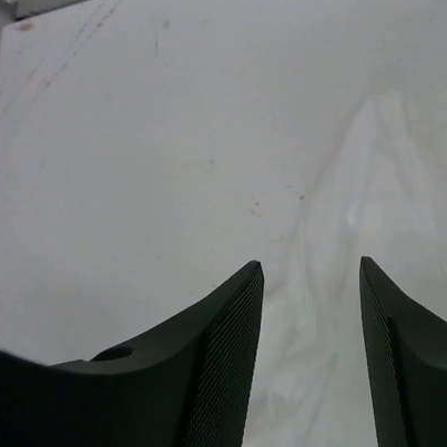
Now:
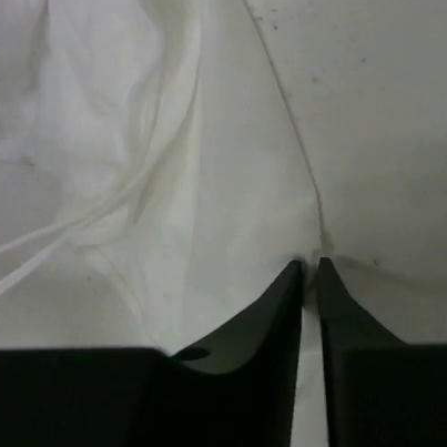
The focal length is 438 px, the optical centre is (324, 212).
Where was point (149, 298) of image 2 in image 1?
out of view
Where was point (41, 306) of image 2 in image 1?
out of view
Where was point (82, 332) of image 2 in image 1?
out of view
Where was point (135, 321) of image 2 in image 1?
out of view
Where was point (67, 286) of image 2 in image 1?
out of view
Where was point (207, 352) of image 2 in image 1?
on the gripper
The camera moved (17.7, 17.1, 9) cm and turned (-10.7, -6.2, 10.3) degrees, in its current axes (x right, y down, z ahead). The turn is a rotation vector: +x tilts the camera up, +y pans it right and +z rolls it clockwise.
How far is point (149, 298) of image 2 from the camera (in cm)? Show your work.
In image 1: out of view, so can't triangulate
Depth by eye ≈ 22.5 cm
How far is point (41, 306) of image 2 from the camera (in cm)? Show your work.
In image 1: out of view, so can't triangulate
Depth by eye ≈ 30.8 cm
